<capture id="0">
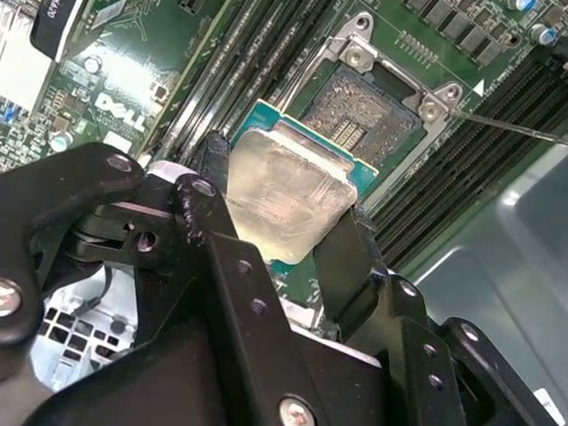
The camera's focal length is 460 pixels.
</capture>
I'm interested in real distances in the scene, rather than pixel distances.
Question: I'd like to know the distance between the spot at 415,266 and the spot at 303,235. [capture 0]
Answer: They're about 0.147 m apart.

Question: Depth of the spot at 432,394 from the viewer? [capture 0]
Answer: I'd estimate 0.082 m.

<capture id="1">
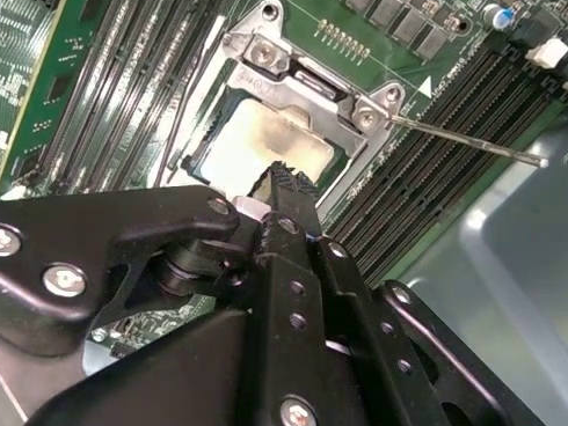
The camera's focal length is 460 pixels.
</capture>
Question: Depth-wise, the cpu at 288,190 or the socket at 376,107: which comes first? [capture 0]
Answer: It looks like the cpu is nearer.

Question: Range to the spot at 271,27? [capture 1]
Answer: I'd estimate 0.163 m.

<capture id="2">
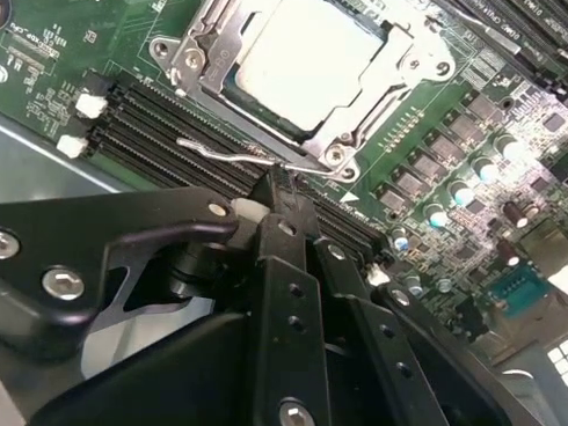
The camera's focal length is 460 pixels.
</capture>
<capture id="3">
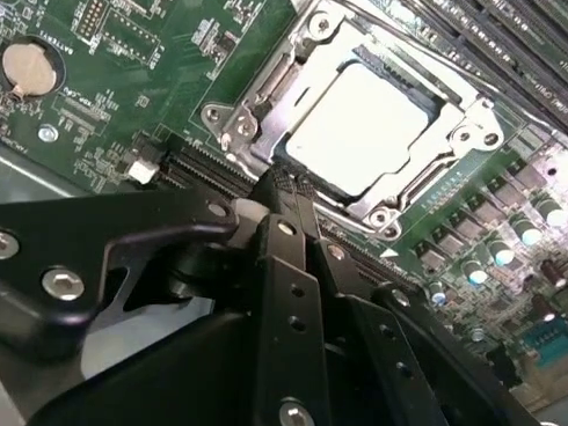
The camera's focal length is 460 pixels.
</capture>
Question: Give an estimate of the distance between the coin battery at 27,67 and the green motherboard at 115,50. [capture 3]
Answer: Somewhere around 0.033 m.

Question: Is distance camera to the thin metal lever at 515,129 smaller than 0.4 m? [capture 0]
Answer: Yes.

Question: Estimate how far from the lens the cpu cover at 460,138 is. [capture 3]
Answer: It's roughly 0.180 m from the lens.

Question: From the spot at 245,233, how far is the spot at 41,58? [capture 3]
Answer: Close to 0.107 m.

